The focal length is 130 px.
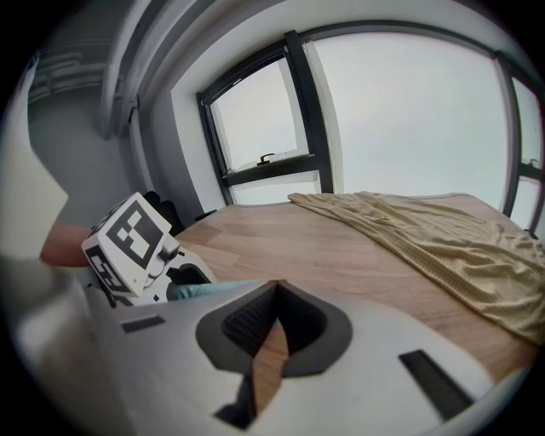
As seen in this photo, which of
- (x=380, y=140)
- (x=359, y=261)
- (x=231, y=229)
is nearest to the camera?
(x=359, y=261)

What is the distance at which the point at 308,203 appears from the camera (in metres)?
0.512

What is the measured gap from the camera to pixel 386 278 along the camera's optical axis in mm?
159

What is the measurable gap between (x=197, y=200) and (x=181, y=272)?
0.964m

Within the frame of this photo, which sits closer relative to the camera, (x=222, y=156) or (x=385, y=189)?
(x=385, y=189)

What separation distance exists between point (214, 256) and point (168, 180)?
130.0cm

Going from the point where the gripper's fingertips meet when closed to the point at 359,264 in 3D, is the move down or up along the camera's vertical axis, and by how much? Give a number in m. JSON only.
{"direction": "down", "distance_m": 0.037}

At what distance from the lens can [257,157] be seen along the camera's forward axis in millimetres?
988

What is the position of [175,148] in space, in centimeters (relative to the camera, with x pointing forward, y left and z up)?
(83.5, 81.4, 55.3)

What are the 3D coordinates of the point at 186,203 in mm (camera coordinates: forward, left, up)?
(1083, 844, 120)

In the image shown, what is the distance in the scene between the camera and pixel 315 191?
882 mm

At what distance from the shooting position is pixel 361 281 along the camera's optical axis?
0.172 metres

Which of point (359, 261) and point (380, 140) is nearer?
point (359, 261)

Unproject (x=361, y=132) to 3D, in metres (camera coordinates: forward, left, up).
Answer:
(0.604, -0.521, 0.500)

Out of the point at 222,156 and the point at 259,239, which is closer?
the point at 259,239

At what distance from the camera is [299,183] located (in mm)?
907

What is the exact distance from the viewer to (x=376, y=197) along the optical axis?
0.407 m

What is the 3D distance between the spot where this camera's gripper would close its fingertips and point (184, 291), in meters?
0.139

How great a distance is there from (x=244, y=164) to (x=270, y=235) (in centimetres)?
89.5

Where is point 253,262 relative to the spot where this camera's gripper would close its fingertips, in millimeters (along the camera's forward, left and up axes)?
(173, 41, -54)

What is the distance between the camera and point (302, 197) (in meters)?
0.563

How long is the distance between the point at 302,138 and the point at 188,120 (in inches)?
37.57

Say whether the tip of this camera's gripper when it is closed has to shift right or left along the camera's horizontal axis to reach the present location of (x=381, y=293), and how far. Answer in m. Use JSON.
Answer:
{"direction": "right", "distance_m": 0.167}

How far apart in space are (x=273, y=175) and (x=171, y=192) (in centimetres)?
112.2

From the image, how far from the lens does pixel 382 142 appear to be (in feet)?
1.872

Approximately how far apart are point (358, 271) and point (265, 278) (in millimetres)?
169

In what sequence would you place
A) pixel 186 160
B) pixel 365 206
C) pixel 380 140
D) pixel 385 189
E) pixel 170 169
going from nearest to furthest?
pixel 365 206, pixel 380 140, pixel 385 189, pixel 186 160, pixel 170 169
